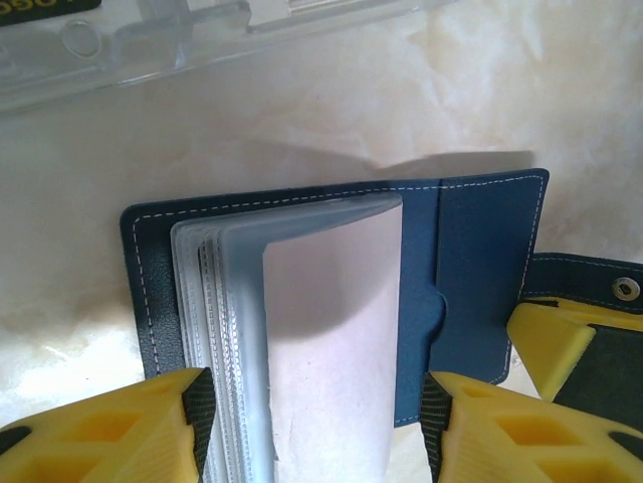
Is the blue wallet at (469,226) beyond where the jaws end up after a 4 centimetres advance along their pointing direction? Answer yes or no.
Yes.
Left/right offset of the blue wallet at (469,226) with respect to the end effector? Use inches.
Right: 2.3 inches.
